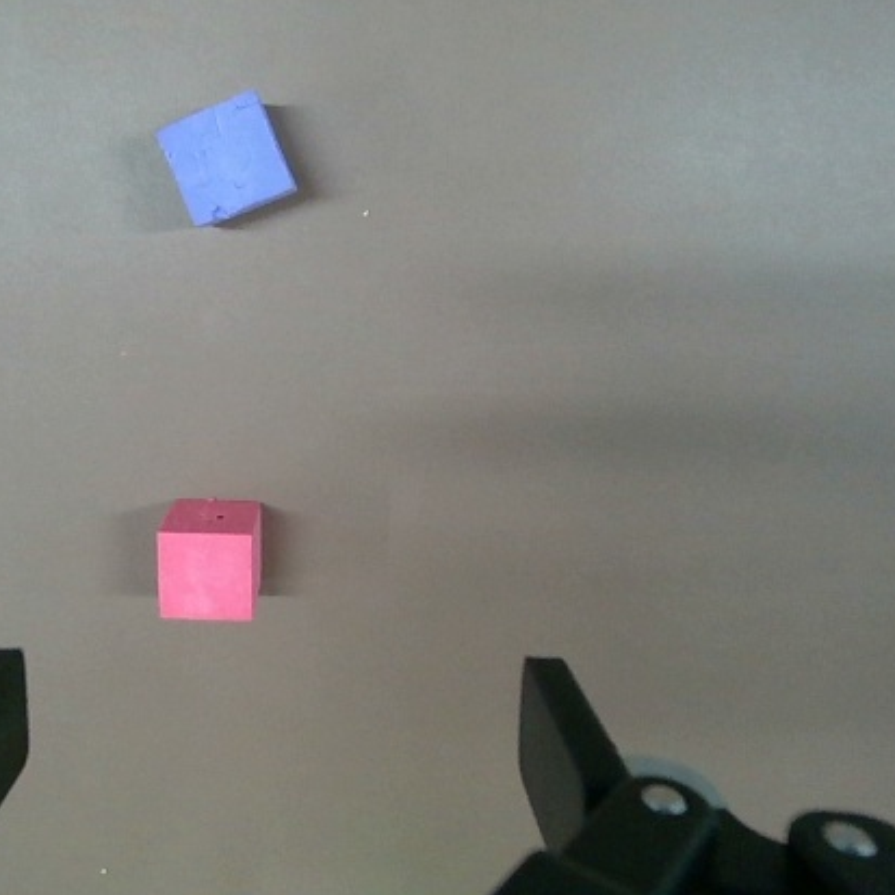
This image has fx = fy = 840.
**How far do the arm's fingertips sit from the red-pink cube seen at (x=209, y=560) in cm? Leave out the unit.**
36.8

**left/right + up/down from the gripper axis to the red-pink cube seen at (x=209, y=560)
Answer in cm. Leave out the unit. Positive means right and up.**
[-6.4, -7.7]

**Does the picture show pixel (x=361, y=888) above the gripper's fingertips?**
no

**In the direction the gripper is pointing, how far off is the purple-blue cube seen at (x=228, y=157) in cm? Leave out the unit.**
32.6

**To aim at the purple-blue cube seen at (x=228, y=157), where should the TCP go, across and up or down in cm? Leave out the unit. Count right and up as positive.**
[-4.6, 16.4]

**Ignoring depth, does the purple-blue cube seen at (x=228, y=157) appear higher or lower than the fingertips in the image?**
higher

